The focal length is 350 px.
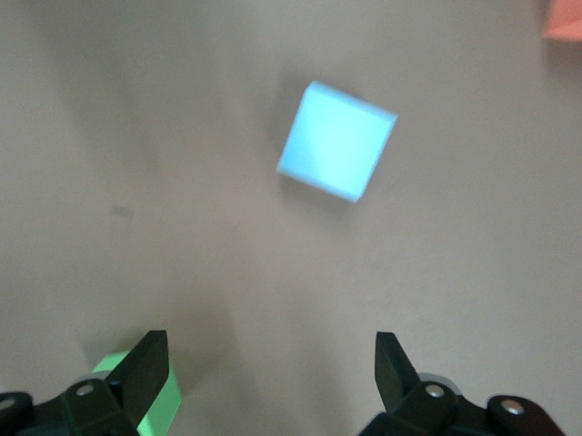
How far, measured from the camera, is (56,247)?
0.310 metres

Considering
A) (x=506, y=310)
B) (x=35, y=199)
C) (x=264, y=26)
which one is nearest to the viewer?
(x=264, y=26)

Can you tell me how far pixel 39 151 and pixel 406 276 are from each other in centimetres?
33.4

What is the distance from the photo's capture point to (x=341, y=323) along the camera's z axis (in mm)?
326

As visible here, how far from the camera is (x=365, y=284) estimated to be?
1.043 ft

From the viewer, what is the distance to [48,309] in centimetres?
32.2

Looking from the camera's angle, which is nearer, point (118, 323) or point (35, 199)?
point (35, 199)

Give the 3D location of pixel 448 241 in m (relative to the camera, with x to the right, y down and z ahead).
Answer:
(0.137, 0.017, 0.310)

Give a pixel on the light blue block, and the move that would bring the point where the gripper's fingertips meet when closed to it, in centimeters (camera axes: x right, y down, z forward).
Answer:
[336, 141], offset (3.9, -11.6, 6.9)

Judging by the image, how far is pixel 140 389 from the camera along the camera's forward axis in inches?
4.91

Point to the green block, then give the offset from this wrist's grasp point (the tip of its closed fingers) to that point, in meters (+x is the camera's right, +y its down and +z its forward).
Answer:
(164, 409), offset (-0.103, 0.101, 0.141)

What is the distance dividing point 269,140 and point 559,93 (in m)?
0.238

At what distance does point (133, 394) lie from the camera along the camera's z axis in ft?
0.392

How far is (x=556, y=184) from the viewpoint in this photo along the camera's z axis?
0.981 ft

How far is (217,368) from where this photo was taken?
1.101 ft

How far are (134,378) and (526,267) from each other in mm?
328

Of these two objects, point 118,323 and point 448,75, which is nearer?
point 448,75

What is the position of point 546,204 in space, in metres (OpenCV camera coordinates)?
(0.219, -0.015, 0.303)

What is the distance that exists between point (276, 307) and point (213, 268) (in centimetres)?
6.8
